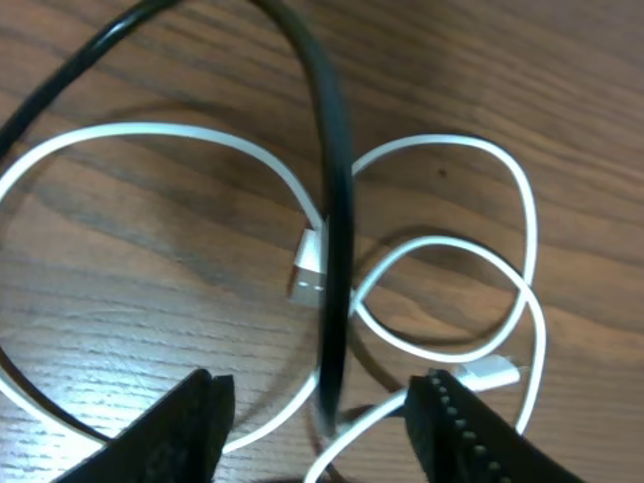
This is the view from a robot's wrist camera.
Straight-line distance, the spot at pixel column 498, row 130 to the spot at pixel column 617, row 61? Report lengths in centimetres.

6.6 centimetres

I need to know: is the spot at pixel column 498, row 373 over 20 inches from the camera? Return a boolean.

false

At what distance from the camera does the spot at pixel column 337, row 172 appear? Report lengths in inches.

6.1 inches

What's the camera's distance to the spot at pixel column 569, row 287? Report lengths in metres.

0.189 metres

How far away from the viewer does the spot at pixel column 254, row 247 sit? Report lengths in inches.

5.9 inches

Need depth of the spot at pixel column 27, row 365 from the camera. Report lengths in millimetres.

135 millimetres

